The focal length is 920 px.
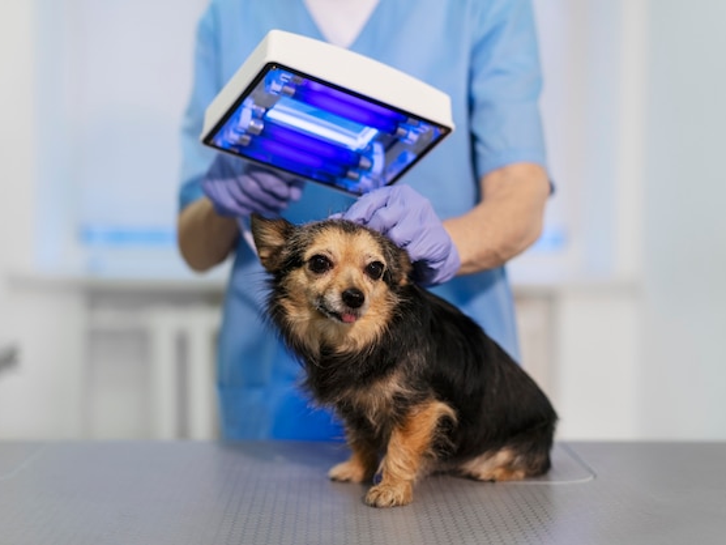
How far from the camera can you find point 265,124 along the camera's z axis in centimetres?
111

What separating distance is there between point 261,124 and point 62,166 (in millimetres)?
1640

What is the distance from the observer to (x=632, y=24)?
257cm

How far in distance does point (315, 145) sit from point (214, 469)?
0.44 m

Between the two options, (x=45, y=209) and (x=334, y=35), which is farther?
(x=45, y=209)

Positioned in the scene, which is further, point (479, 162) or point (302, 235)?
point (479, 162)

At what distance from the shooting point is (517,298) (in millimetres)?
2665

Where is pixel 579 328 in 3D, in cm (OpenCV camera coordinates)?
(62, 16, 264)

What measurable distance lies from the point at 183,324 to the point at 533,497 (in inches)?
64.0

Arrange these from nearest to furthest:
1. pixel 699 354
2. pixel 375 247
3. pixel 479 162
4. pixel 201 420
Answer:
pixel 375 247
pixel 479 162
pixel 699 354
pixel 201 420

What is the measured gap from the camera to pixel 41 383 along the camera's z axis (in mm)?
2540

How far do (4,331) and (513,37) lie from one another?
1696 millimetres

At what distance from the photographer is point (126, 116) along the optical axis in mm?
2614

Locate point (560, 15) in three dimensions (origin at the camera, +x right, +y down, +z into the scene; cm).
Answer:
(58, -75, 270)

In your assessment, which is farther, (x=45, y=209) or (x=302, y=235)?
(x=45, y=209)

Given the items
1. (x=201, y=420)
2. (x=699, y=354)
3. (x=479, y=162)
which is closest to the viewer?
(x=479, y=162)

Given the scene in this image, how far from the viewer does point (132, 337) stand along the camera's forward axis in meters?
2.65

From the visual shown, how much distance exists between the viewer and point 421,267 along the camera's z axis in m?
1.14

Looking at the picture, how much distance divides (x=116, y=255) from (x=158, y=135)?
14.5 inches

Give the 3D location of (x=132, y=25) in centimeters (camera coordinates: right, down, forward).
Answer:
(-65, -70, 260)

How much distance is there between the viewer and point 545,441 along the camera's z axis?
1204 mm

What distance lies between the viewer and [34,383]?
8.34ft

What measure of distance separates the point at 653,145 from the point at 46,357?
175 cm
